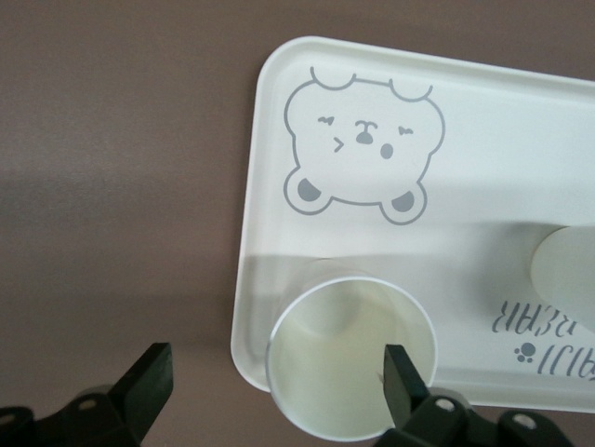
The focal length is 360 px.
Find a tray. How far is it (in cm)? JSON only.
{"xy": [466, 162], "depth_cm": 23.5}
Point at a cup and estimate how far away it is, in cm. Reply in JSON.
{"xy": [562, 264], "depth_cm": 22.4}
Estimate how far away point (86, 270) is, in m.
0.23
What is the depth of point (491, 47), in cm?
23.1
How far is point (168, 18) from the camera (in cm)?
21.3
